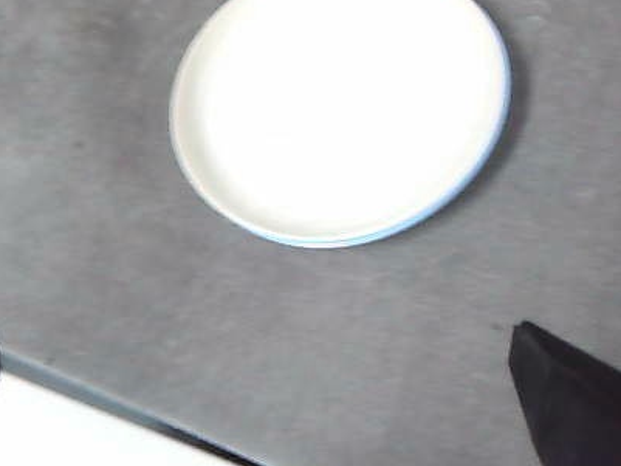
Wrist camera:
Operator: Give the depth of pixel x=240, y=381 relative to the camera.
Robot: around 16.1 inches
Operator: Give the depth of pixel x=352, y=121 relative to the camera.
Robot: around 17.4 inches
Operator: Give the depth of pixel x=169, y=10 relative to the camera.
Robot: around 20.9 inches
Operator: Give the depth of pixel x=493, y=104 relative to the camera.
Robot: around 16.0 inches
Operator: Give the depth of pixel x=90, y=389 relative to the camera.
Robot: around 17.1 inches
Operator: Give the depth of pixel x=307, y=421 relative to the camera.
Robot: around 15.4 inches
